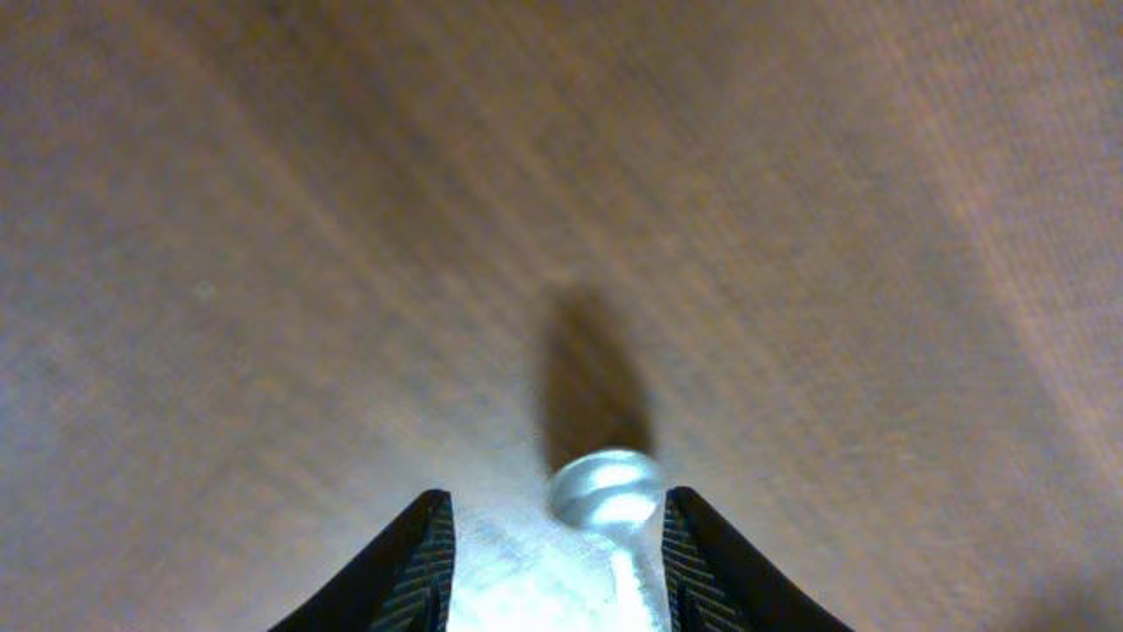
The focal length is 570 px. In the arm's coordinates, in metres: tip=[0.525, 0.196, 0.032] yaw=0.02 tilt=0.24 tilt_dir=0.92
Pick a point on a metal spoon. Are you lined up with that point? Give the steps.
Metal spoon: pixel (606, 488)
Spot straight below the gripper: (533, 414)
Error right in the picture ≈ 0.018 m
Error up in the picture ≈ -0.019 m
Picture right, in the arm's axes = (cos(yaw), sin(yaw)) = (cos(0.02), sin(0.02)) = (1.000, 0.020)
Picture up, in the arm's axes = (-sin(yaw), cos(yaw)) = (-0.020, 1.000)
Move = error right * picture right + error up * picture up = 0.018 * (1.000, 0.020) + (-0.019) * (-0.020, 1.000) = (0.018, -0.019) m
New position = tip + move = (0.525, 0.196) + (0.018, -0.019) = (0.543, 0.177) m
Distance to move = sqrt(0.018^2 + (-0.019)^2) = 0.026 m
Lined up (within 0.02 m)? 0.026 >= 0.02, so no
